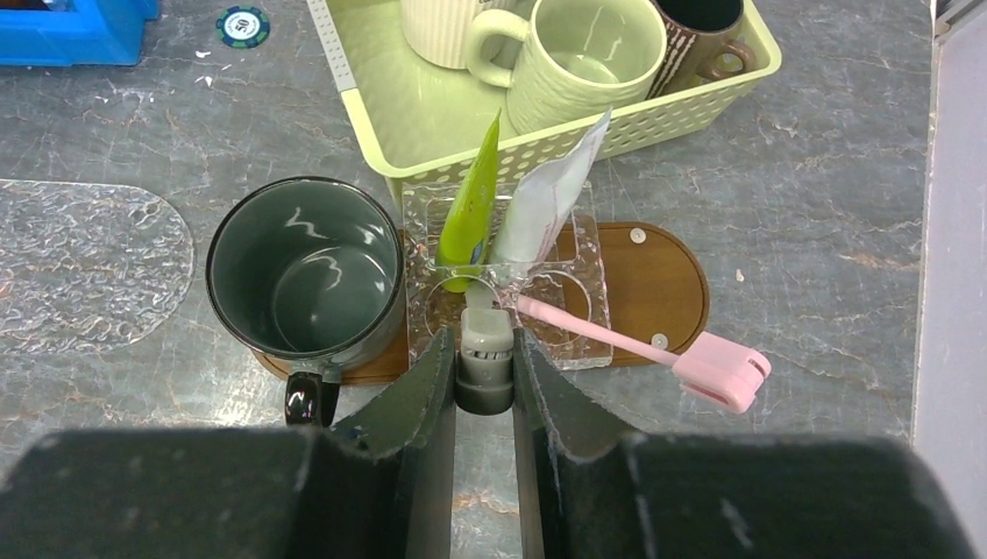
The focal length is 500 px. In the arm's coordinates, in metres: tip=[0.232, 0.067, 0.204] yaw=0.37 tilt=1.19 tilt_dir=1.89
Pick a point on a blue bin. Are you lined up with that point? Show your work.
Blue bin: pixel (93, 34)
Spot straight below the gripper: (485, 337)
Error right in the image ≈ -0.241 m
Error up in the image ≈ 0.221 m
Image right, in the arm's axes = (cos(yaw), sin(yaw)) = (cos(0.37), sin(0.37)) = (0.932, 0.362)
Image up, in the arm's axes = (-sin(yaw), cos(yaw)) = (-0.362, 0.932)
Move = error right × image right + error up × image up = -0.241 × (0.932, 0.362) + 0.221 × (-0.362, 0.932) = (-0.305, 0.119) m
Target = tip + move = (0.232, 0.067) + (-0.305, 0.119) = (-0.073, 0.186) m
Length of the move = √((-0.305)² + 0.119²) = 0.327 m
Lined up (within 0.02 m)? 0.327 ≥ 0.02, so no
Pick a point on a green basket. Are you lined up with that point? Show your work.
Green basket: pixel (423, 107)
Spot straight below the gripper: (485, 337)
Error right in the image ≈ -0.031 m
Error up in the image ≈ 0.217 m
Image right, in the arm's axes = (cos(yaw), sin(yaw)) = (cos(0.37), sin(0.37)) = (0.932, 0.362)
Image up, in the arm's axes = (-sin(yaw), cos(yaw)) = (-0.362, 0.932)
Move = error right × image right + error up × image up = -0.031 × (0.932, 0.362) + 0.217 × (-0.362, 0.932) = (-0.107, 0.191) m
Target = tip + move = (0.232, 0.067) + (-0.107, 0.191) = (0.125, 0.258) m
Length of the move = √((-0.107)² + 0.191²) = 0.219 m
Lined up (within 0.02 m)? 0.219 ≥ 0.02, so no
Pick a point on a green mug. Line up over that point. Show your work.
Green mug: pixel (590, 57)
Spot straight below the gripper: (485, 337)
Error right in the image ≈ 0.102 m
Error up in the image ≈ 0.263 m
Image right, in the arm's axes = (cos(yaw), sin(yaw)) = (cos(0.37), sin(0.37)) = (0.932, 0.362)
Image up, in the arm's axes = (-sin(yaw), cos(yaw)) = (-0.362, 0.932)
Move = error right × image right + error up × image up = 0.102 × (0.932, 0.362) + 0.263 × (-0.362, 0.932) = (0.000, 0.282) m
Target = tip + move = (0.232, 0.067) + (0.000, 0.282) = (0.232, 0.349) m
Length of the move = √(0.000² + 0.282²) = 0.282 m
Lined up to begin with (within 0.02 m)? 0.282 ≥ 0.02, so no
